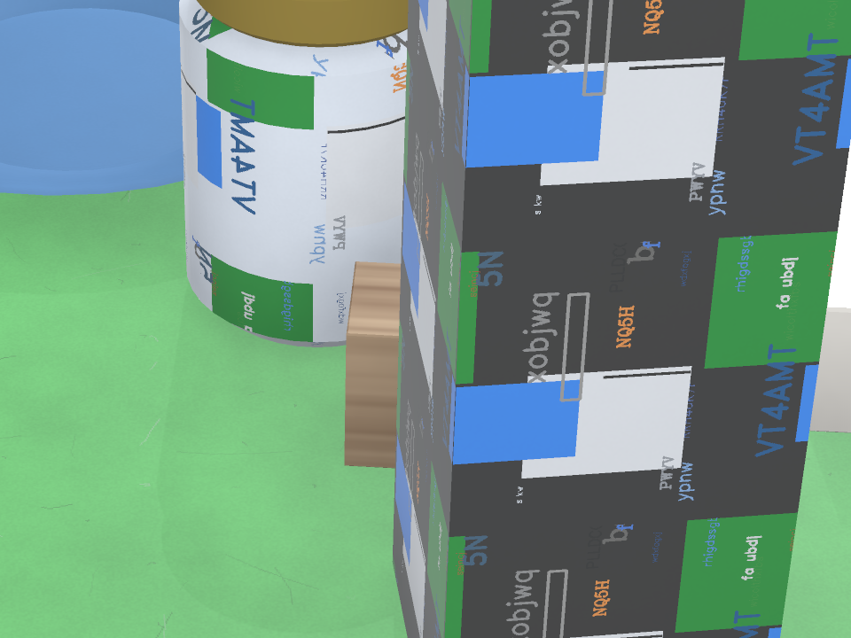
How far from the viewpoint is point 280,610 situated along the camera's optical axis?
1.951 ft

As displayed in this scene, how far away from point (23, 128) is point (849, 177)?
0.749 ft

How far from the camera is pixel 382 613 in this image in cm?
59.5

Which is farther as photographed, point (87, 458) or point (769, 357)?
point (87, 458)

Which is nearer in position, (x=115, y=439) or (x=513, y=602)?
(x=513, y=602)

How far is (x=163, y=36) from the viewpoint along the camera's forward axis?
788 mm

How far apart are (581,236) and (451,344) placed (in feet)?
0.113

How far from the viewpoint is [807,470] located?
640 mm

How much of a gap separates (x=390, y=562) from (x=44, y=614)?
78mm

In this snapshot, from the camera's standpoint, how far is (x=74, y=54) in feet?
2.555

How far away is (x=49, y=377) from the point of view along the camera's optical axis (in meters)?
0.661

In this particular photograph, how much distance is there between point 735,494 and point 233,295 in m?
0.188

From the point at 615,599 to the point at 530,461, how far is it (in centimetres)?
4.1

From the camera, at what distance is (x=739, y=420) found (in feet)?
1.655

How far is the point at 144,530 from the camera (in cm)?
61.5

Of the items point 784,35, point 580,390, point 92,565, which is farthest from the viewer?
point 92,565

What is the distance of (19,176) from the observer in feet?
2.333

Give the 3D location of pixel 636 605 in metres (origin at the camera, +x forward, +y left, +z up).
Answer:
(0.528, -0.041, -0.056)

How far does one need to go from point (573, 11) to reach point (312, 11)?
0.175 m

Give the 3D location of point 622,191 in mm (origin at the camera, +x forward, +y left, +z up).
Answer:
(470, -34, 22)

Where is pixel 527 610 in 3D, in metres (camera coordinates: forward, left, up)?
(0.525, -0.020, -0.057)

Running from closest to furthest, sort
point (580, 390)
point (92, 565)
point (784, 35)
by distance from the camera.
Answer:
point (784, 35), point (580, 390), point (92, 565)
